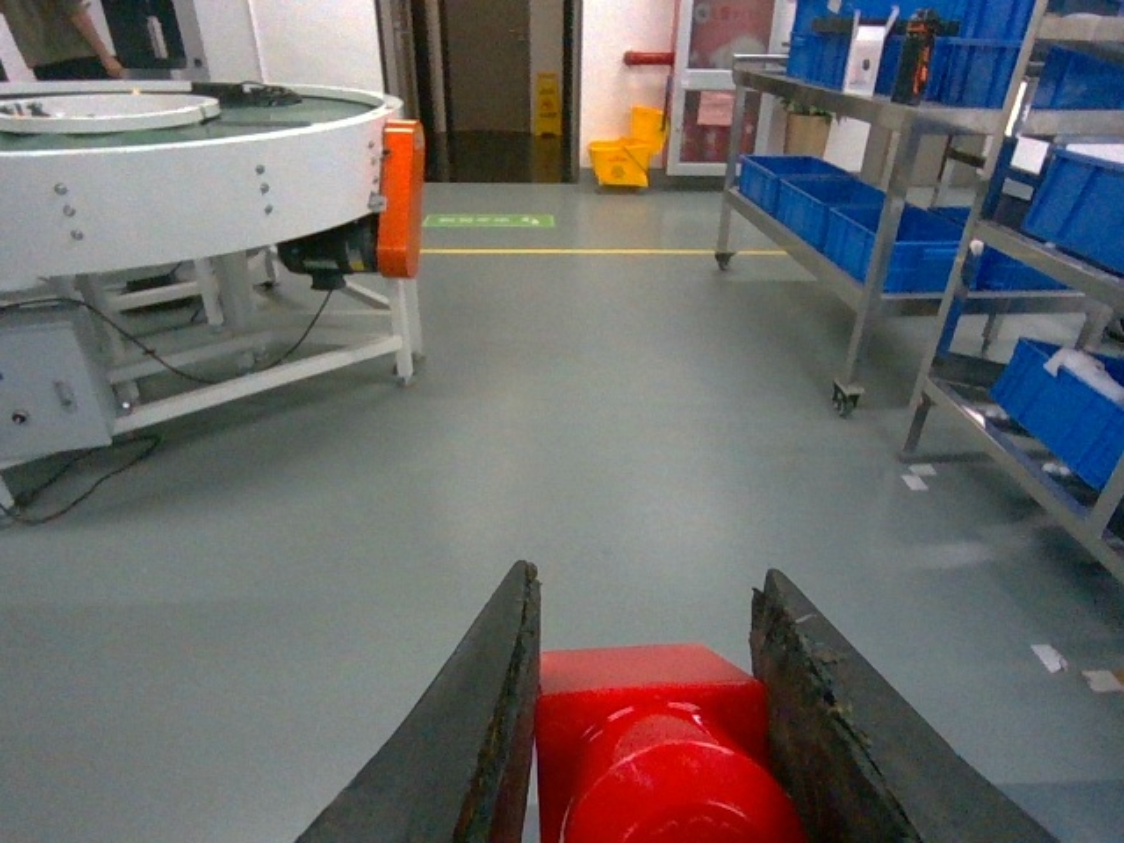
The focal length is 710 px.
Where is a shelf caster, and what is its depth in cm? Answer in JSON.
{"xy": [845, 396], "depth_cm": 221.3}
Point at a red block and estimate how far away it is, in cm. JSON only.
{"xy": [650, 733], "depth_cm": 8.0}
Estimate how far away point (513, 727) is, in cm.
7.2
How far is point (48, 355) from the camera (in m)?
1.580
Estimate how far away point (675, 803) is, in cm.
6.9
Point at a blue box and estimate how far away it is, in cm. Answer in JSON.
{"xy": [1075, 215], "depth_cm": 146.1}
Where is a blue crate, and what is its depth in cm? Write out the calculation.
Pixel: (1063, 411)
Endpoints: (1039, 438), (1087, 385)
Size in pixels = sqrt((1087 - 1039)**2 + (438 - 385)**2) = 72 px
Physical size ~ 15.8 cm
Depth = focal length * physical size / size in pixels = 710 * 15.8 / 72 = 155.8 cm
